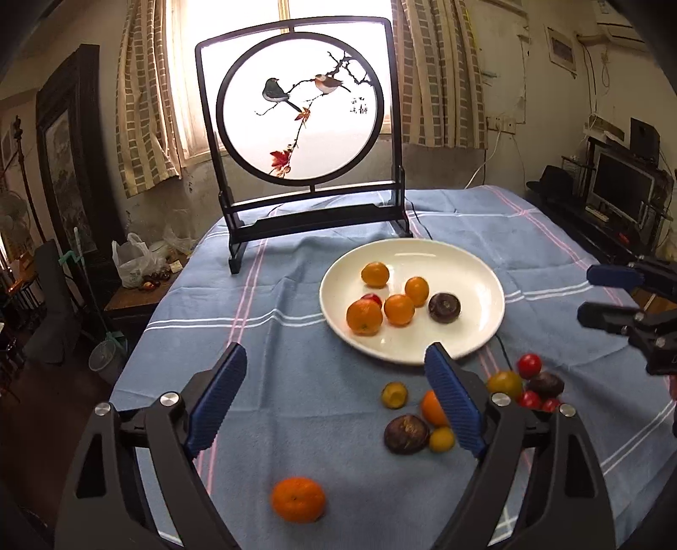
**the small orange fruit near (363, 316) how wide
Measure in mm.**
About 43 mm.

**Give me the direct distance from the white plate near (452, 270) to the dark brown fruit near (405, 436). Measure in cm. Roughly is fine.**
approx 28 cm

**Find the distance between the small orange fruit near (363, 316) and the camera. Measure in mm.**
Roughly 297 mm from the viewpoint.

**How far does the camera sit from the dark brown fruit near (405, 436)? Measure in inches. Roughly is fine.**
8 in.

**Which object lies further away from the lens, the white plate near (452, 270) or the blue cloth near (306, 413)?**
The white plate, it's more distant.

